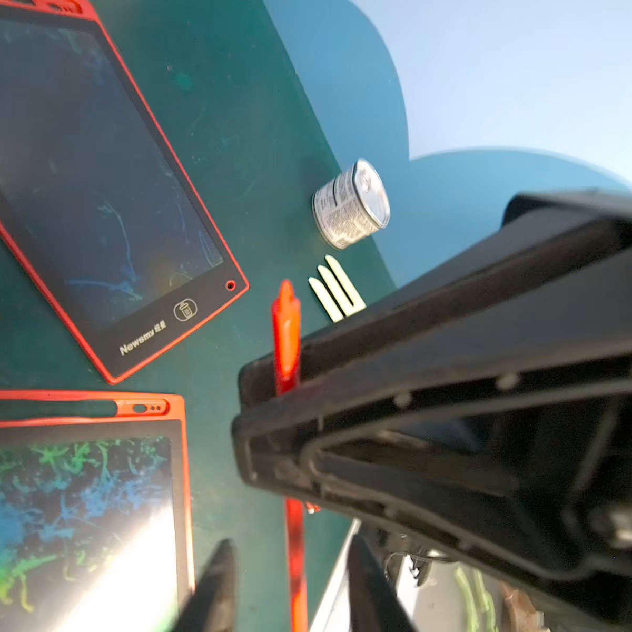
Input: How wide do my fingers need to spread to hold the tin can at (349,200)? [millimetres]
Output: The estimated width of the tin can at (349,200) is 89 mm.
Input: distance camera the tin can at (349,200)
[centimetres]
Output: The tin can at (349,200) is at a depth of 37.6 cm.
